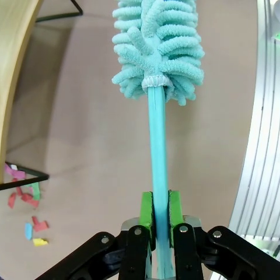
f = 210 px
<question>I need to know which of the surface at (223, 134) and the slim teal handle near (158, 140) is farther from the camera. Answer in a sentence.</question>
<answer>That's the surface at (223, 134).</answer>
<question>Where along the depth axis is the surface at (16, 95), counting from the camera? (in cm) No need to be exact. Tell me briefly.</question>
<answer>47 cm, roughly.</answer>
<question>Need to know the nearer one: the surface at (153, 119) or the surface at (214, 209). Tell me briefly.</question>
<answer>Closer: the surface at (153, 119)</answer>
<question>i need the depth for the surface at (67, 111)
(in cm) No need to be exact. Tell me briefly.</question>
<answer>Roughly 44 cm from the viewpoint.</answer>
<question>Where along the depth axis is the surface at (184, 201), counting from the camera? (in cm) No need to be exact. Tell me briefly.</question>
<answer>About 40 cm.</answer>
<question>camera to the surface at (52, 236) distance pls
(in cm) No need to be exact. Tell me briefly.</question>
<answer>Looks like 44 cm.</answer>
